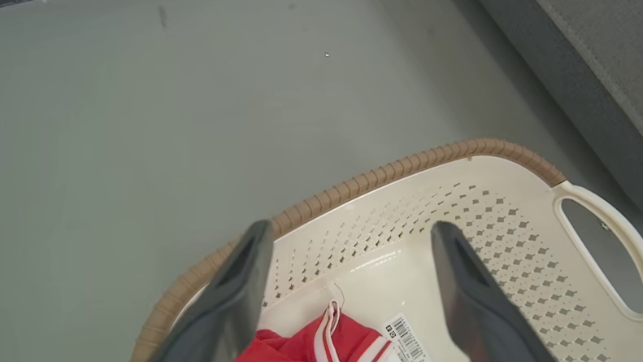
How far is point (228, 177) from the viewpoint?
1.265ft

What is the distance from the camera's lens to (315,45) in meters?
0.470

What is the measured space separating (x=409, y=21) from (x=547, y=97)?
20.9 cm

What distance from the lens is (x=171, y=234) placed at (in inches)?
13.94

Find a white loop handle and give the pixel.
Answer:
(612, 250)

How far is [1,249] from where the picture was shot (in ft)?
1.067

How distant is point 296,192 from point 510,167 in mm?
199

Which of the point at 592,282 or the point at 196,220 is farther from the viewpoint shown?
the point at 196,220

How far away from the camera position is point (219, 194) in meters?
0.376

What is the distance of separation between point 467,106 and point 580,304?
27.7 centimetres

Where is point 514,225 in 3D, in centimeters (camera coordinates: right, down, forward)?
(15.5, 3.6, 30.2)

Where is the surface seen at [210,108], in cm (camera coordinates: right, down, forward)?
(-11.0, -7.1, 41.2)

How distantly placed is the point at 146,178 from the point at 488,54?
443 millimetres

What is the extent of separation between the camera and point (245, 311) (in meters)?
0.091

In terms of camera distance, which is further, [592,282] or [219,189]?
[219,189]

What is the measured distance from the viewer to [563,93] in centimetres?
42.5

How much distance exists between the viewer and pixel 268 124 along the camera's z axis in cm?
41.8
